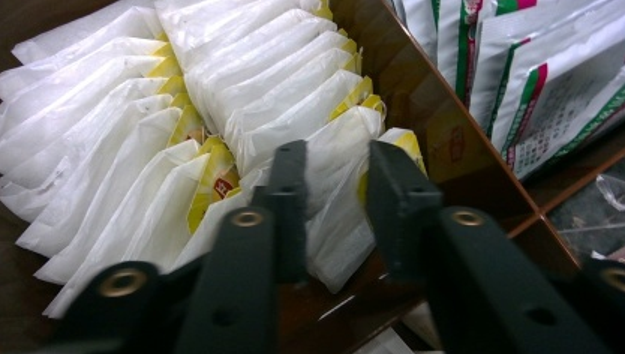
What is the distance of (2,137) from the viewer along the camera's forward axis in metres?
0.090

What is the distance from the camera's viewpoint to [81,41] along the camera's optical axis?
0.098 metres

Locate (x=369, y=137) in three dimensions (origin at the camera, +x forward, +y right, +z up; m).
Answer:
(0.111, 0.019, 0.014)

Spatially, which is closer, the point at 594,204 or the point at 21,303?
the point at 21,303

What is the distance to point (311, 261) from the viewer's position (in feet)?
0.346

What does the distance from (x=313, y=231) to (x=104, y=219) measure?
5.9 centimetres

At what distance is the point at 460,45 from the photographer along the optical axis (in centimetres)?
10.7

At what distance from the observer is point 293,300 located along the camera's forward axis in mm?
117

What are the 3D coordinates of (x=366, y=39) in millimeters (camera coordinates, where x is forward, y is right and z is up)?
(118, 20, 50)

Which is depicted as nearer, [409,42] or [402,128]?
[409,42]

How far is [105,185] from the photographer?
9.0cm

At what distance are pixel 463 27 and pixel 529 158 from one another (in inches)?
1.98

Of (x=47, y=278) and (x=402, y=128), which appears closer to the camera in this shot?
(x=47, y=278)

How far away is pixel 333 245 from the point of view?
4.20 inches

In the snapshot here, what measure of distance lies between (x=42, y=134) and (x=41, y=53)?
0.025 meters

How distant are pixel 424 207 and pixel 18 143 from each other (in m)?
0.109

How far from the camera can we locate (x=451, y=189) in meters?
0.111

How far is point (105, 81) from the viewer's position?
0.097 meters

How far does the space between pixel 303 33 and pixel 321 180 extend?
51 millimetres

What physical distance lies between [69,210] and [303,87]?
0.075 meters

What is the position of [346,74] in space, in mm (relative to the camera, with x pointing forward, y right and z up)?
(114, 12, 36)
